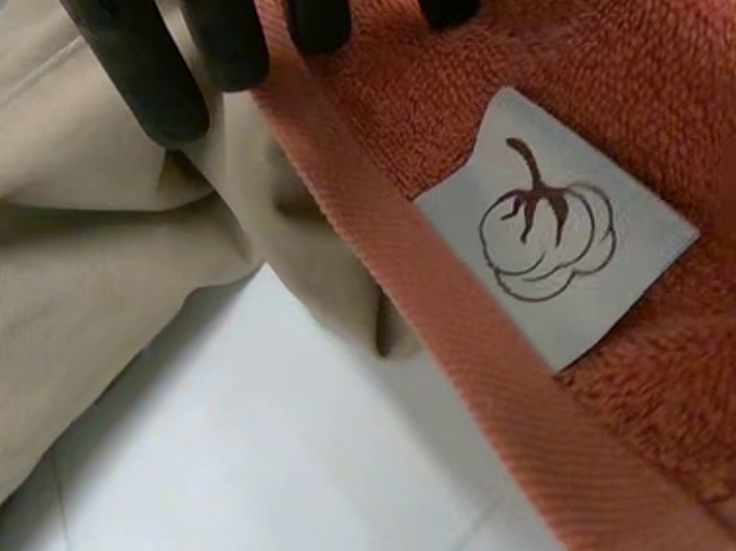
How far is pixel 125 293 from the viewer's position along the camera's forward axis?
0.21 metres

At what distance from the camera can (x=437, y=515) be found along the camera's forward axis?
0.492 feet

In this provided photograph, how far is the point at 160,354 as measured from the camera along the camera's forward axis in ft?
0.77

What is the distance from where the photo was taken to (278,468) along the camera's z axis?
0.18m

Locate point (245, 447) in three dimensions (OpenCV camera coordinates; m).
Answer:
(-0.030, 0.043, 0.194)

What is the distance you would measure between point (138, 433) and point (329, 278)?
0.08m

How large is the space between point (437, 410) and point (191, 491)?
0.07 metres

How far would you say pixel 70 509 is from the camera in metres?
0.23

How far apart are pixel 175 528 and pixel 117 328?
5.5 cm

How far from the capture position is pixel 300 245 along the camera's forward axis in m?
0.18

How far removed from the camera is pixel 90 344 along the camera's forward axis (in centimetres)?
21.1

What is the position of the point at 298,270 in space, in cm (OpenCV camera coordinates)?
(-1.6, -0.1, 18.5)

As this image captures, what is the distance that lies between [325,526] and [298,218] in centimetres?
7.1

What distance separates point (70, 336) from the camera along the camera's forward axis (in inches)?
8.20

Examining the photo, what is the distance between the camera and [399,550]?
152 mm

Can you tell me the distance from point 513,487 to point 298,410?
0.207 feet

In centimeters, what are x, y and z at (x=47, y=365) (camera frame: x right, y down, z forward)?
(-8.4, 2.4, 20.9)

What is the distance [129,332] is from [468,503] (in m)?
0.11

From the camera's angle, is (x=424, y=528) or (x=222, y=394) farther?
(x=222, y=394)
